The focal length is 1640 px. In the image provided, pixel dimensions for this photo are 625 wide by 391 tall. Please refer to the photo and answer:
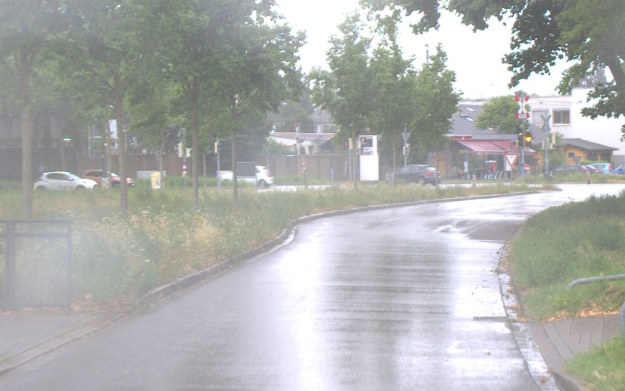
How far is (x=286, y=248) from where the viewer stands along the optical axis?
97.8ft

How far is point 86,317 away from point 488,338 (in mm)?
4007

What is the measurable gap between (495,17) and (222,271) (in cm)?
1599

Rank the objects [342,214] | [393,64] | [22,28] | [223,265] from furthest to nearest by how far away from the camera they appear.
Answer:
1. [393,64]
2. [342,214]
3. [223,265]
4. [22,28]

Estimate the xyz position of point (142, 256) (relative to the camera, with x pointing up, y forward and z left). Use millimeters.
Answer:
(-711, 19212, 1999)

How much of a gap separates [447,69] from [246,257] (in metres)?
49.3

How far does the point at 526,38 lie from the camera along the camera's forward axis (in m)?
41.0

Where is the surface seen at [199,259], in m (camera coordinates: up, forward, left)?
(-0.86, 22.05, 1.52)

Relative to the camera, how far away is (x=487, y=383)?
12323 millimetres

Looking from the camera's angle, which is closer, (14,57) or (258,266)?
(14,57)

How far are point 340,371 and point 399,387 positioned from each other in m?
0.93

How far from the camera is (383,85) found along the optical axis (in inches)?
2361

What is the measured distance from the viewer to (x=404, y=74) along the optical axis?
195ft

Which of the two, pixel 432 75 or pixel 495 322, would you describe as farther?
pixel 432 75

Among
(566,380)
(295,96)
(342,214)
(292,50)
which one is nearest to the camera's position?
(566,380)

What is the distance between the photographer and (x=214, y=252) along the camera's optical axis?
2292 centimetres

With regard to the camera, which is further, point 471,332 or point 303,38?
point 303,38

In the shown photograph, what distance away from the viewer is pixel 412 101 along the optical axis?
2596 inches

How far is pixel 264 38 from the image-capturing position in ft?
107

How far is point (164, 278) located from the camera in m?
17.6

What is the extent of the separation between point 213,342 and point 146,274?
3229 mm

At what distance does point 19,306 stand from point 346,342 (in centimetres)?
375

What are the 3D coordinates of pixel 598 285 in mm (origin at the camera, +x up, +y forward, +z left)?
(-942, 17445, -3018)
